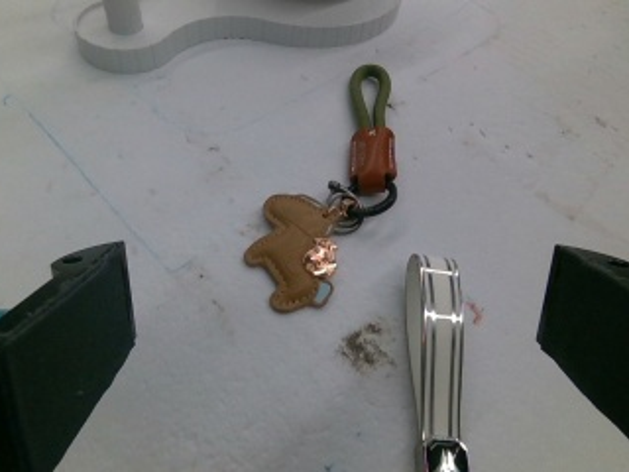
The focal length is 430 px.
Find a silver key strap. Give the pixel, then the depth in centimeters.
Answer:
(435, 345), 16.4 centimeters

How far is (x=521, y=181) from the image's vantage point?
0.815ft

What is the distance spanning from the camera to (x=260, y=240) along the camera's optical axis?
0.19 m

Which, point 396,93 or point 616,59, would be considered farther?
point 616,59

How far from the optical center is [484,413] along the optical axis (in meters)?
0.17

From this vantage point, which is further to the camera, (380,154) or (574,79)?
(574,79)

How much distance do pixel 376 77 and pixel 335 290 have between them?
155 mm

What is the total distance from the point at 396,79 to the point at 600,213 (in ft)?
0.47

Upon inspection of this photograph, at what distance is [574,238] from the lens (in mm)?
231

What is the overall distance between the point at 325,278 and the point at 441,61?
200 millimetres

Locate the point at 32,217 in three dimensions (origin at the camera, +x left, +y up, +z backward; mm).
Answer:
(127, 8, -184)

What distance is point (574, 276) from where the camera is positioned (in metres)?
0.09

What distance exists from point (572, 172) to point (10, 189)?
30.4 centimetres

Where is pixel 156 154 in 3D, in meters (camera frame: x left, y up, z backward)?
(0.082, 0.042, -0.216)

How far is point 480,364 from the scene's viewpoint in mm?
182

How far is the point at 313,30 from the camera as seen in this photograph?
0.924ft

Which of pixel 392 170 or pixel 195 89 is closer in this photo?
pixel 392 170

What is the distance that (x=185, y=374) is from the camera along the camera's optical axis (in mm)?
159

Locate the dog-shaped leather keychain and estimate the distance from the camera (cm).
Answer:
(297, 246), 19.1 cm
